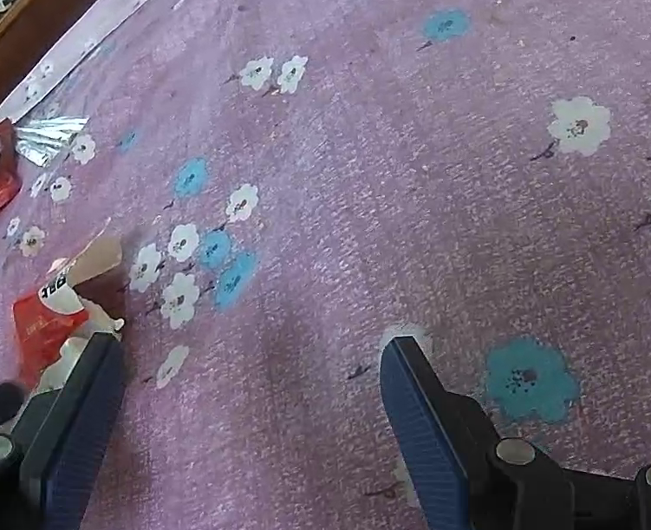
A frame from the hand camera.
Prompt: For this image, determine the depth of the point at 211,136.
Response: 280 millimeters.

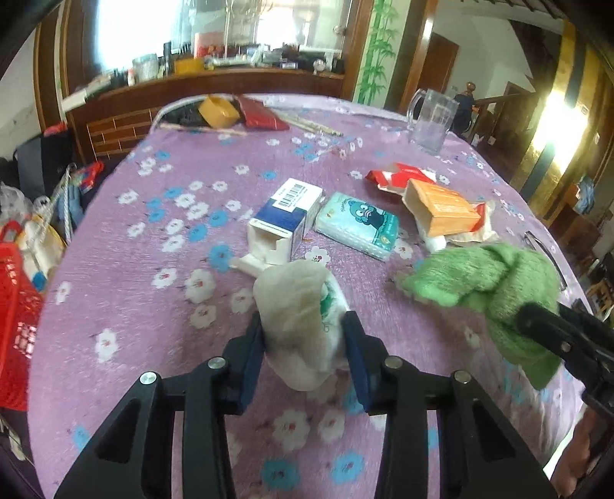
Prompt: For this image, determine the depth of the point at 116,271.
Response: 159 millimeters.

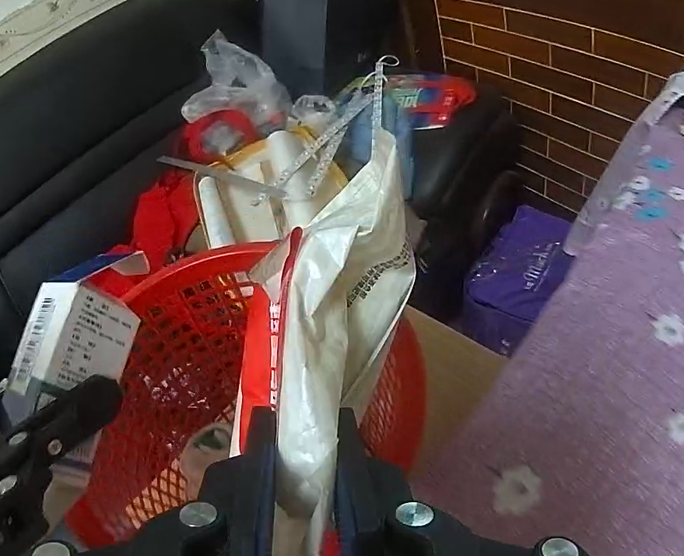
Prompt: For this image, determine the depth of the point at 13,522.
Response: 91 millimeters.

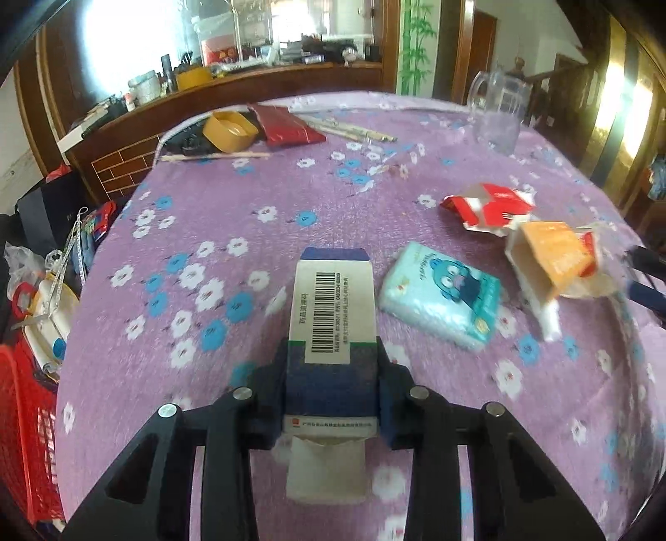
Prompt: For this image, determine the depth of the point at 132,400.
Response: 116 millimeters.

